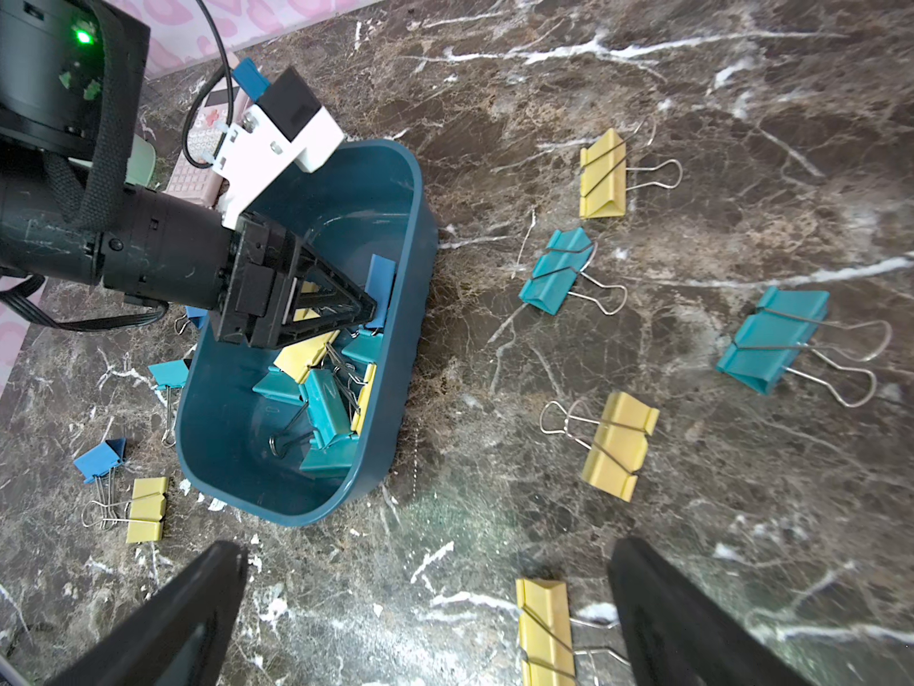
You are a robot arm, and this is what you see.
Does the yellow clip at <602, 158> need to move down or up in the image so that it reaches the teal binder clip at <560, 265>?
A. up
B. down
B.
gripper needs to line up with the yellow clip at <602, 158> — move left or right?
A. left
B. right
B.
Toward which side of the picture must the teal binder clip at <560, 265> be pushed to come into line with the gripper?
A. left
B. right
A.
